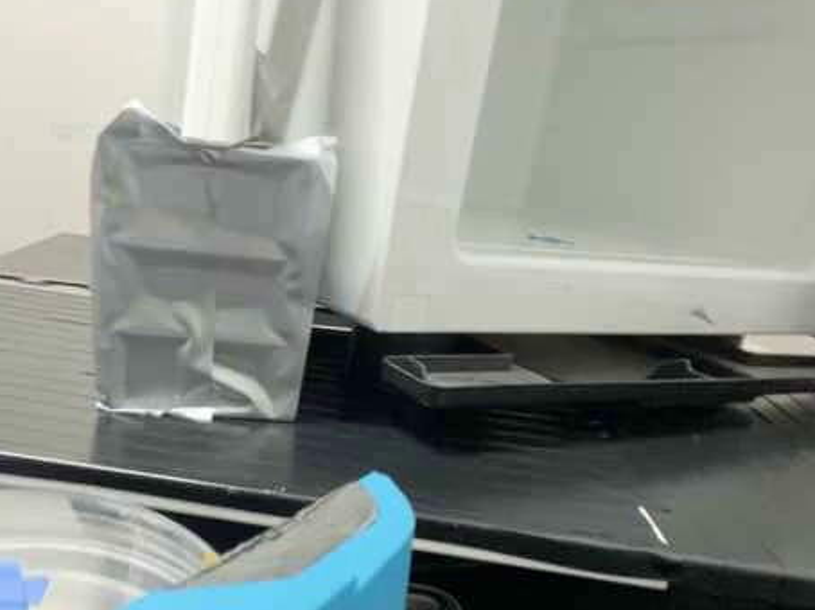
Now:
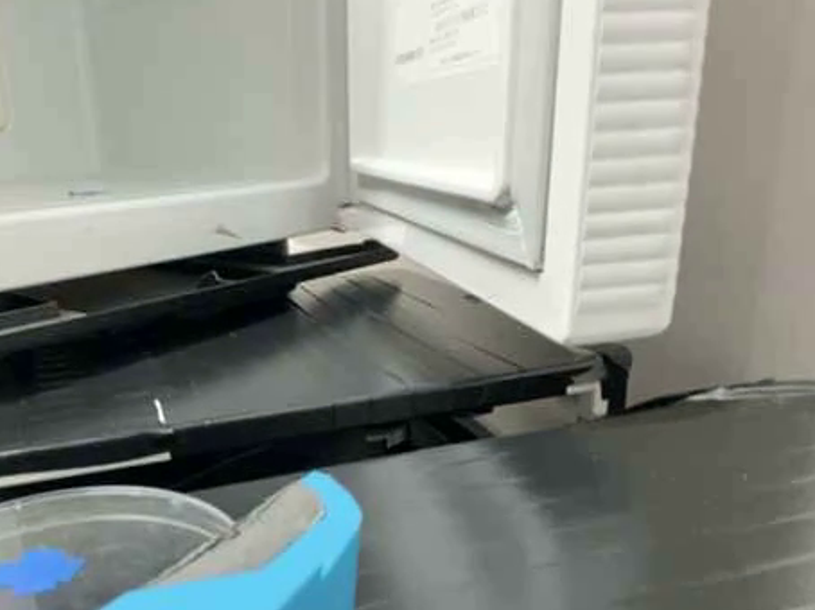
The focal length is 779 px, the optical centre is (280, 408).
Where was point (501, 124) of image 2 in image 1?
out of view
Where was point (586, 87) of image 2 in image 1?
out of view
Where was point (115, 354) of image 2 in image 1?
[561, 426]
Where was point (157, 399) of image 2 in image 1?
[640, 506]
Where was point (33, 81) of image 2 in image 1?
[485, 108]
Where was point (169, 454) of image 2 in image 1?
[666, 584]
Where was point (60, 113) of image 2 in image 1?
[499, 144]
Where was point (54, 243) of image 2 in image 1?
[534, 294]
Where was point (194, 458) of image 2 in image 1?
[686, 595]
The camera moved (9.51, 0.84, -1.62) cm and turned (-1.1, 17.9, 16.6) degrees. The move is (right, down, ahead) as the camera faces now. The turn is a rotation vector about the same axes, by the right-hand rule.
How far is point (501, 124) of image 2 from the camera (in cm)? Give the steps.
Match in image 1: out of view, so can't triangulate
Estimated depth ≈ 26.2 cm
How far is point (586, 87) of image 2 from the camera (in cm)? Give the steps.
Match in image 1: out of view, so can't triangulate
Estimated depth ≈ 22.6 cm
